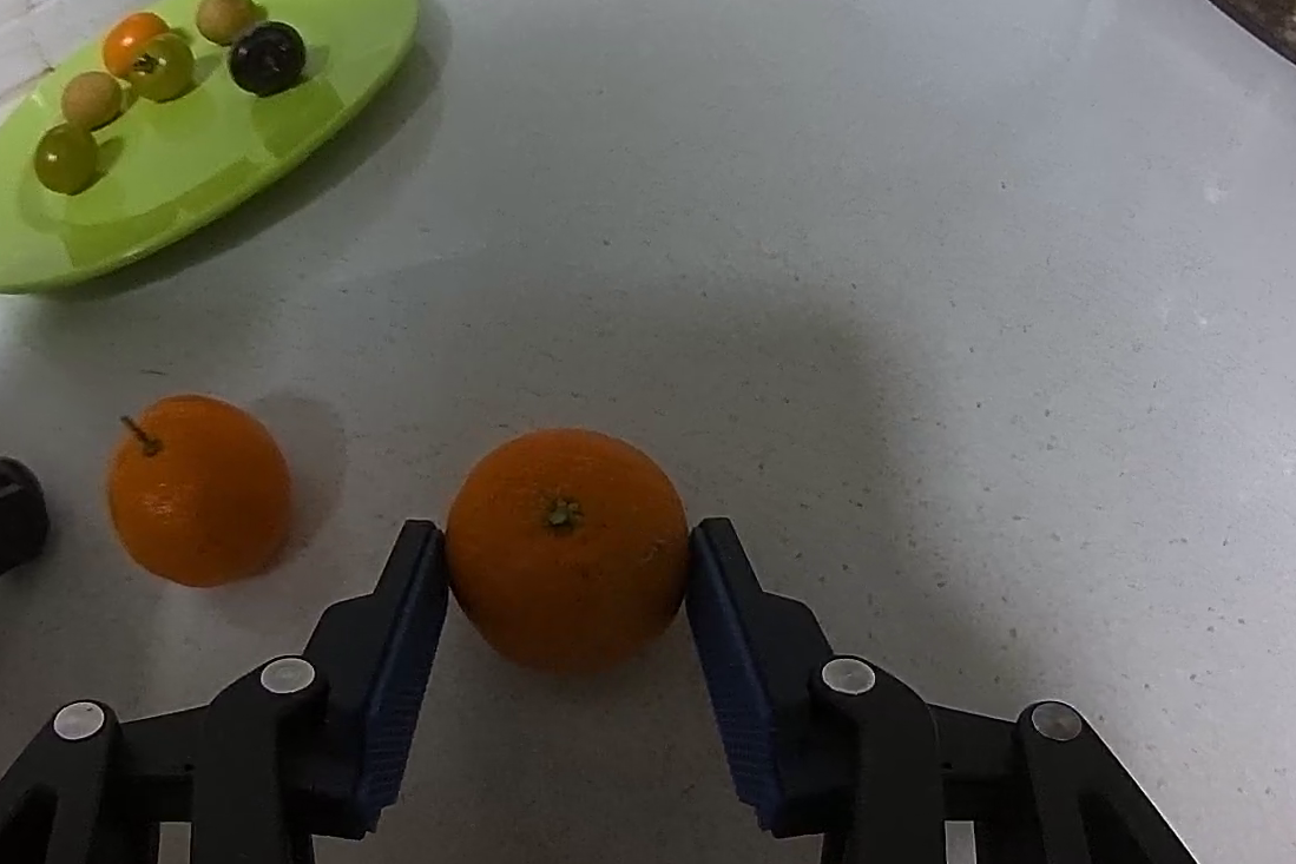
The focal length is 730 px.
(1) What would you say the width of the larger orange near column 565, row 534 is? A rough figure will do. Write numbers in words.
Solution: four centimetres
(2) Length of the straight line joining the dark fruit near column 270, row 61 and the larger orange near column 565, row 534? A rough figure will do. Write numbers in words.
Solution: twenty-two centimetres
